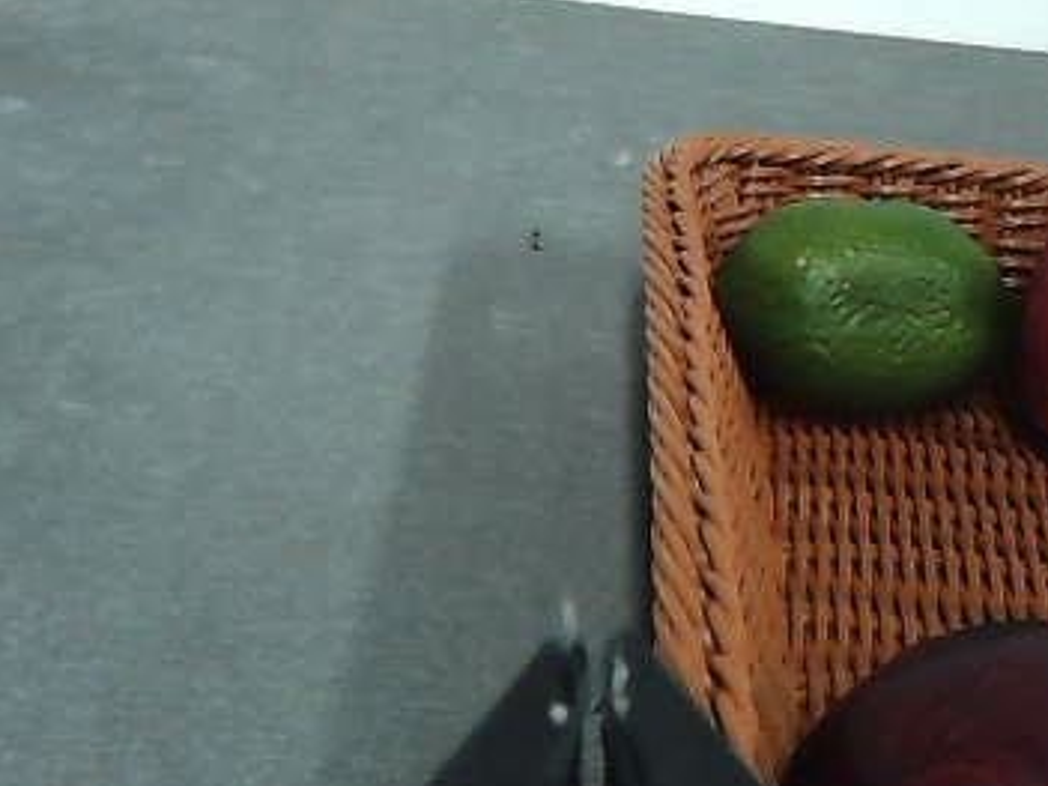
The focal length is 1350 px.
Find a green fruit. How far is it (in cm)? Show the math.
Pixel: (861, 306)
Edge pixels: (864, 201), (864, 413)
Size in the image = 413 - 201 = 212 px
True size ~ 5.7 cm
Distance from the camera = focal length * true size / size in the image = 1350 * 5.7 / 212 = 36.3 cm
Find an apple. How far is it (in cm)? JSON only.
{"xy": [1016, 784], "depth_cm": 19.6}
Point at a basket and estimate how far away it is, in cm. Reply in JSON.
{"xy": [816, 545], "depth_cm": 32.5}
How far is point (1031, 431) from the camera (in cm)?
38.2
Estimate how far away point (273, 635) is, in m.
0.296
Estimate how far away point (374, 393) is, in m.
0.381
